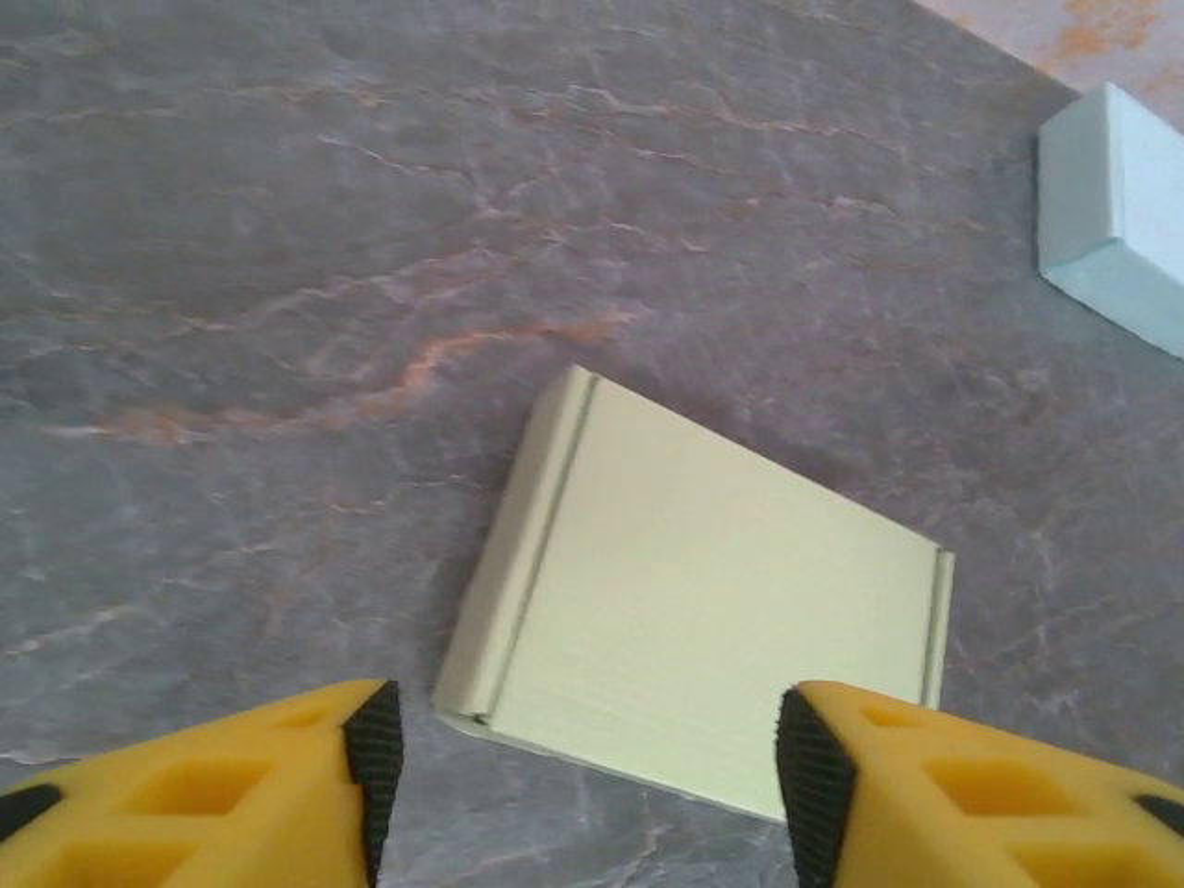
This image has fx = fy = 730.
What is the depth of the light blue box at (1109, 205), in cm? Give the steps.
Physical size: about 12.5 cm
Edges: (1109, 84), (1109, 319)
Size in pixels = 319 - 84 = 235 px
Depth = focal length * physical size / size in pixels = 730 * 12.5 / 235 = 38.8 cm
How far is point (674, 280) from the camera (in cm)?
28.6
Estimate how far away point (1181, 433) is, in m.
0.41
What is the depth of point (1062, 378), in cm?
37.9
